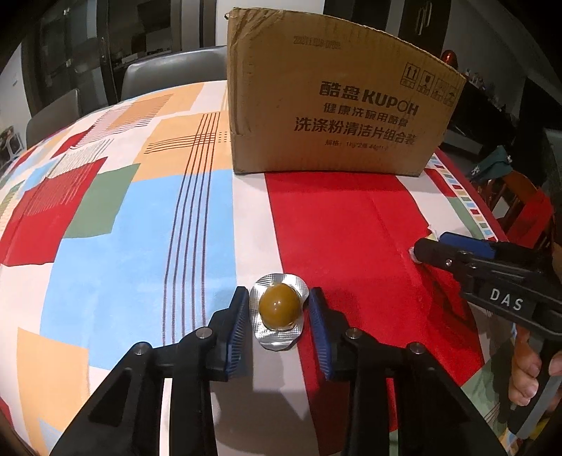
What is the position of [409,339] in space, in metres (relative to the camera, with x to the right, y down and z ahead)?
(0.089, 0.068, 0.115)

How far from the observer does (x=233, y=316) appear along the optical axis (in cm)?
9.3

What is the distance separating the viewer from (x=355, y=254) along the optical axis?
15.4 cm

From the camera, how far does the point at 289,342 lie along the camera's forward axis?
4.30 inches

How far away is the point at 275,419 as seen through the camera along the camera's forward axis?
86mm

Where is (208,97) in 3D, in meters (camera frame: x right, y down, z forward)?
(-0.142, -0.284, 0.352)

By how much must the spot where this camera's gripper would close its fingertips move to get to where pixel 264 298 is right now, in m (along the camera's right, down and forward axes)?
(-0.007, -0.002, -0.016)

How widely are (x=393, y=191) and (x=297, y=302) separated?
0.169m

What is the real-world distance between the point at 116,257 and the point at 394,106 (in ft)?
0.878

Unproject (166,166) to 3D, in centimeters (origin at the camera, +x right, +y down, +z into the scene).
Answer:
(-12.2, -7.8, 20.3)

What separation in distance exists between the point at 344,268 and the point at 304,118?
0.398ft

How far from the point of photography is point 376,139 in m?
0.179

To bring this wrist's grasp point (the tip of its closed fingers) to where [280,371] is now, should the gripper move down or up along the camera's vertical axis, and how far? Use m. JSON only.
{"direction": "down", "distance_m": 0.039}

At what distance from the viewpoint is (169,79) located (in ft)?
1.458

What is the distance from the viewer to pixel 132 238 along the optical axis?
146 millimetres

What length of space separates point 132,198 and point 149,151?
3.62 inches

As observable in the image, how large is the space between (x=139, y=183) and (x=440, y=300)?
0.979 feet

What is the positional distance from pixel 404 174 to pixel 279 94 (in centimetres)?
18.4

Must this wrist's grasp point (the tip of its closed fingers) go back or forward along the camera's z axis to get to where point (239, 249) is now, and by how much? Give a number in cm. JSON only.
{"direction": "forward", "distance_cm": 1.9}

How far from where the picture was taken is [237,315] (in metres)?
0.095

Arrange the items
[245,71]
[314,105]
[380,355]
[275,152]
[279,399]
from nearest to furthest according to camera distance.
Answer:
[380,355] < [279,399] < [245,71] < [314,105] < [275,152]

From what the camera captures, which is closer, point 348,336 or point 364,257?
point 348,336

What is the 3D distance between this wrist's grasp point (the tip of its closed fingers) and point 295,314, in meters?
0.022

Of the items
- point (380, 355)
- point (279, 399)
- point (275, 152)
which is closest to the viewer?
point (380, 355)

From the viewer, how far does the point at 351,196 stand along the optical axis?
0.629 feet

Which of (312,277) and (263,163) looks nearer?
(312,277)

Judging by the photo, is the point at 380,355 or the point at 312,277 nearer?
the point at 380,355
